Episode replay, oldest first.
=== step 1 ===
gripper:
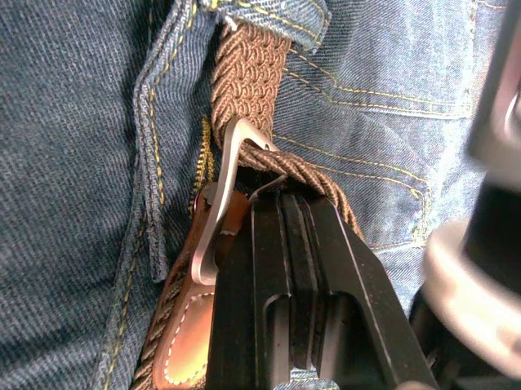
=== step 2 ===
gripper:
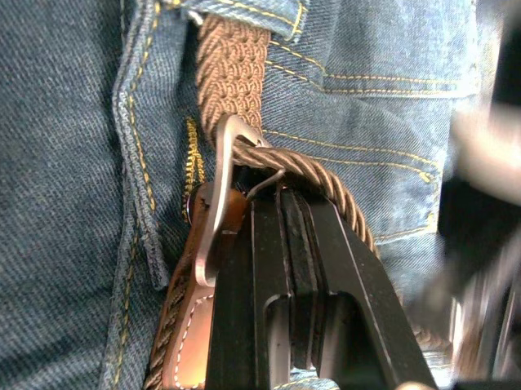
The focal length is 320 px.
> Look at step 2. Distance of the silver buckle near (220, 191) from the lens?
~8.2 cm.
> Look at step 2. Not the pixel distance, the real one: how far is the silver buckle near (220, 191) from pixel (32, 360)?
~6.4 cm.
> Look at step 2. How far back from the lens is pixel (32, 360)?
~8.2 cm.
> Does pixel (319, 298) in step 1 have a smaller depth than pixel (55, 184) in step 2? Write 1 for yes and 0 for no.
1
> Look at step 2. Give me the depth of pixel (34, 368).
~8.2 cm.
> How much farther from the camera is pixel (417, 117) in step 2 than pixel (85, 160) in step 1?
10.1 cm.
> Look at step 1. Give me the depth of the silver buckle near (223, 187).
~8.6 cm.
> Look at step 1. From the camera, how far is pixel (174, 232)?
~9.3 cm.
